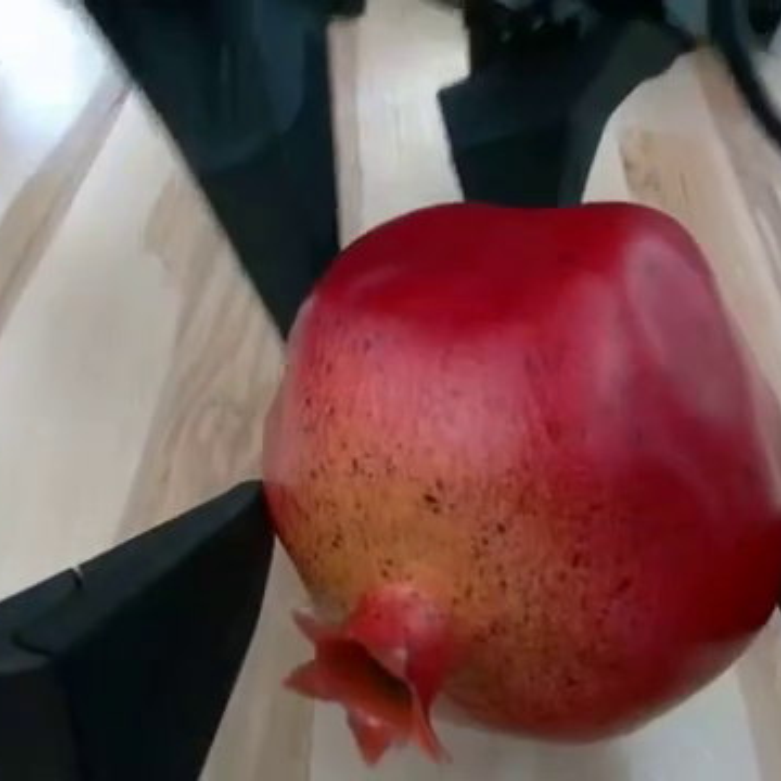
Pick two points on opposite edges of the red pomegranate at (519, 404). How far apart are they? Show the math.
Real span ≈ 6.8 cm
Endpoints: (498, 207), (555, 740)
Apparent span = √((555 - 498)² + (740 - 207)²) = 536 px
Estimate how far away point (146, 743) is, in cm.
7.2
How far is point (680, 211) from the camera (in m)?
0.236
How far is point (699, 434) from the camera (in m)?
0.082
